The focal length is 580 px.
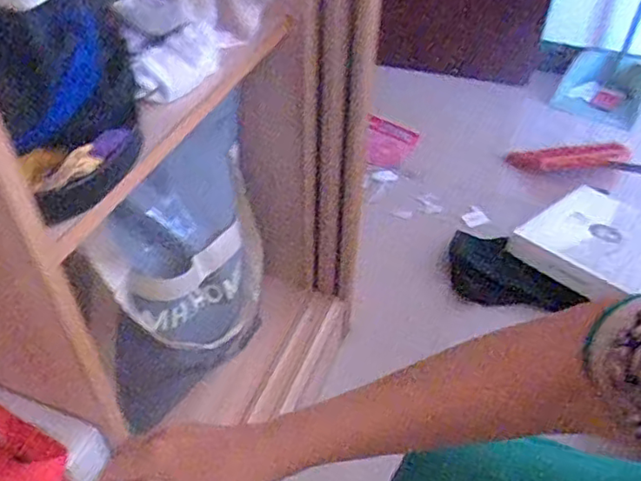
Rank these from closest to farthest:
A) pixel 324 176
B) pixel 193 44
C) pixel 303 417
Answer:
pixel 303 417
pixel 193 44
pixel 324 176

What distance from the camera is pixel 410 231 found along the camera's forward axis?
1475mm

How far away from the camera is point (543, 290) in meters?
1.286

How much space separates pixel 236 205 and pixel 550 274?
76.7 cm

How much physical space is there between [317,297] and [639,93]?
1.473 m

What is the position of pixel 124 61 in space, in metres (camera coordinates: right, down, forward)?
(-0.190, -0.173, 0.566)

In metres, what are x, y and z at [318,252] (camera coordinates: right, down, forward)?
(-0.004, 0.023, 1.105)

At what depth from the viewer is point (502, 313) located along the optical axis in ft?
4.312

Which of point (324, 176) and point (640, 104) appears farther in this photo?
point (640, 104)

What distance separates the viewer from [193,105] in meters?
0.656

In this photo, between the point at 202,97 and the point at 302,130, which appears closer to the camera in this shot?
the point at 202,97

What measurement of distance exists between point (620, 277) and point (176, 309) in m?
0.932

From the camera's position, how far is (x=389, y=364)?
4.207 ft

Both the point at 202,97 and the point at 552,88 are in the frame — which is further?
the point at 552,88

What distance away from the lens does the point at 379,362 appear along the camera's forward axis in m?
1.263

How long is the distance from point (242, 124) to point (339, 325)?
476 millimetres

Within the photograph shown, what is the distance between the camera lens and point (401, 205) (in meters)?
1.519

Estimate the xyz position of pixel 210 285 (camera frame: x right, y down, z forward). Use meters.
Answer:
(-0.149, 0.061, 0.778)

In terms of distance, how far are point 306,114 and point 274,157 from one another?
0.321 ft

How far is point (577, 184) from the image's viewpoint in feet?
5.188

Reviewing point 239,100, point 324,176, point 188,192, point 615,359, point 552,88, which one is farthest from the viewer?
point 552,88

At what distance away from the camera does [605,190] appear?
1.523m

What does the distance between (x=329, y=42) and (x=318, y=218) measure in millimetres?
336
